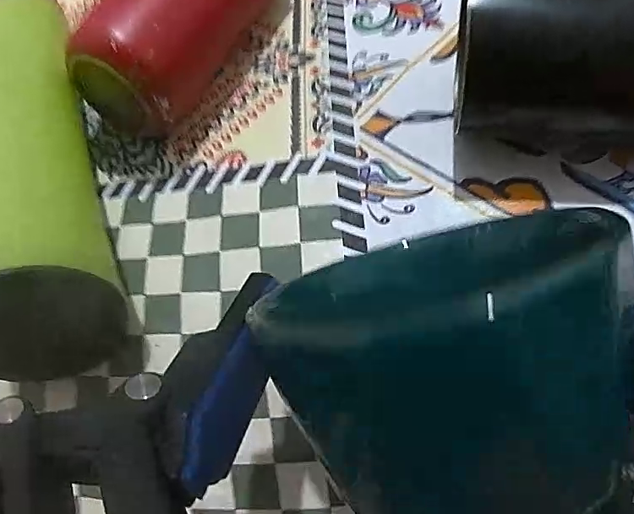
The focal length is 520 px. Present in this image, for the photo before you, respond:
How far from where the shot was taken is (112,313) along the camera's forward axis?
0.156 m

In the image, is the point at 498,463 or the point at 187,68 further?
the point at 187,68

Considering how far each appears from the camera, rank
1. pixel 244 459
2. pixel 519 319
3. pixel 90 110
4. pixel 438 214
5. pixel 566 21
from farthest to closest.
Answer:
pixel 90 110 → pixel 438 214 → pixel 244 459 → pixel 566 21 → pixel 519 319

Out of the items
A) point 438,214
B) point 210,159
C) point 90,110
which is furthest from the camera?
point 90,110

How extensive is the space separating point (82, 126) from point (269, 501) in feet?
0.499

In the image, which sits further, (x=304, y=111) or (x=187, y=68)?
(x=304, y=111)

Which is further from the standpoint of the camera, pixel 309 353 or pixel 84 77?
pixel 84 77

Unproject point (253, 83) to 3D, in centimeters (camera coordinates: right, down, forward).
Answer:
(-3.0, -7.4, 22.0)

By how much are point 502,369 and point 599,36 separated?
118 millimetres

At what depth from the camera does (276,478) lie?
149mm

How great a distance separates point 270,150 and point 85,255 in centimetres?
8.9

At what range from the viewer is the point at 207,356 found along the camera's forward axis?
0.095m

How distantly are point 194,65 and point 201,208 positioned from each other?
0.177 ft

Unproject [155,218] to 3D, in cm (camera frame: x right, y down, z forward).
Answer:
(-6.4, -1.3, 19.7)

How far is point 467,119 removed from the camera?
0.156m

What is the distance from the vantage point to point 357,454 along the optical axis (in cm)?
7.9

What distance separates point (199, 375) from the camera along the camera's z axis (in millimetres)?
89

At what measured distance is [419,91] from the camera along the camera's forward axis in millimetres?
203

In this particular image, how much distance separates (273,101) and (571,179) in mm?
125

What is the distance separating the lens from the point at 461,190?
17.9 cm

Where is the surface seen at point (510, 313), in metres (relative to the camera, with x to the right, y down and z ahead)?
(0.024, 0.008, 0.063)

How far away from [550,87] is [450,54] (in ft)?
0.270

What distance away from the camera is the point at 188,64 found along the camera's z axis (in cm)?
18.4
